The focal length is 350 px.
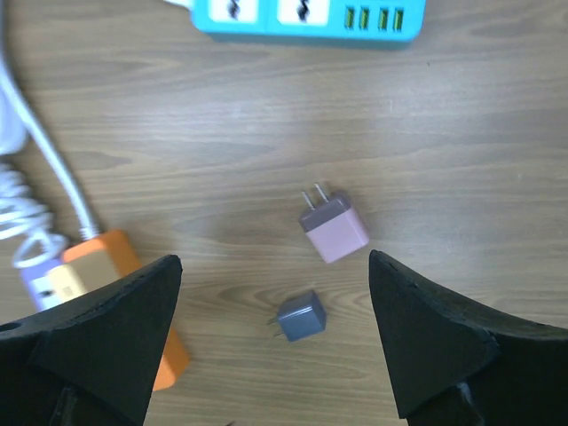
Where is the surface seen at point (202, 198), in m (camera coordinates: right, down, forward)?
(-0.074, -0.015, 0.314)

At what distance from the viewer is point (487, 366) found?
0.062m

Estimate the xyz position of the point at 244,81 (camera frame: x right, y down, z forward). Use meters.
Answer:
(-0.033, -0.109, 0.283)

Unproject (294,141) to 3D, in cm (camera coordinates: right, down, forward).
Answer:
(0.7, -6.0, 28.8)

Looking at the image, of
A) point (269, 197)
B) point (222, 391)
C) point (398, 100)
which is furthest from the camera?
point (222, 391)

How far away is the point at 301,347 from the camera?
332 mm

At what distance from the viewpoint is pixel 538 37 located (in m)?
0.240

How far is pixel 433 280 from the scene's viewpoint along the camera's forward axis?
0.962 feet

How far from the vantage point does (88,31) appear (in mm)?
297

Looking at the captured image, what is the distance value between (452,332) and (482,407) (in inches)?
0.58

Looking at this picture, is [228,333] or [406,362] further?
[228,333]

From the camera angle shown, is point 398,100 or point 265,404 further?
point 265,404

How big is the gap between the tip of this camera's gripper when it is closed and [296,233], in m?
0.157

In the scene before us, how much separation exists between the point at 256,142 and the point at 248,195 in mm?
46

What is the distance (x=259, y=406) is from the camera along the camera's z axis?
35.7 centimetres

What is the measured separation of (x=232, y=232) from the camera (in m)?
0.317

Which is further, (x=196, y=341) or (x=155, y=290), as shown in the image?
(x=196, y=341)

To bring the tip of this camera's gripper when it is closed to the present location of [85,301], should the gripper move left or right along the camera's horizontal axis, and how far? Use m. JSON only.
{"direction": "left", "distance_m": 0.049}

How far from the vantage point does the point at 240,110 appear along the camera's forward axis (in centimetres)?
29.0

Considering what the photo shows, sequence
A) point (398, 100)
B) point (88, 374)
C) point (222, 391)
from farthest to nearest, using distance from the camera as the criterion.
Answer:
point (222, 391)
point (398, 100)
point (88, 374)

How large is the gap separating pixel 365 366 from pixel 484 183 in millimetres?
192

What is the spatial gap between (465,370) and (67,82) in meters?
0.367

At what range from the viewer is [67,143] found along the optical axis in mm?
326

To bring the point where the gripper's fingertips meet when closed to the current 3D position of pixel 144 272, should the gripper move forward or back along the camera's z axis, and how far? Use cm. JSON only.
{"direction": "back", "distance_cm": 3.1}

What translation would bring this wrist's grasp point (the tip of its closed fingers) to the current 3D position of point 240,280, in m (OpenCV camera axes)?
(-0.037, 0.041, 0.177)

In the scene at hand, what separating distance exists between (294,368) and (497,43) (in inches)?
12.58

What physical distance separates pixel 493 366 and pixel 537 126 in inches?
10.20
